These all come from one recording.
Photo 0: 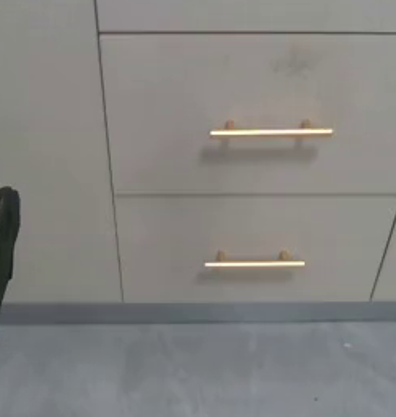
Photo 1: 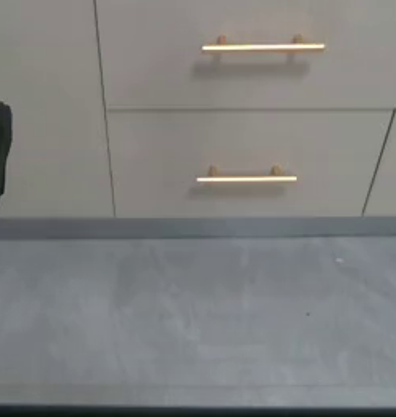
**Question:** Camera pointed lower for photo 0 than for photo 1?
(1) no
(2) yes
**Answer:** 1

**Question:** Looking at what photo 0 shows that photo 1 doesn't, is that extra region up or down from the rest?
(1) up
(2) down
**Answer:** 1

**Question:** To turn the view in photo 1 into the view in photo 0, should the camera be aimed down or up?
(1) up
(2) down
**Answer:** 1

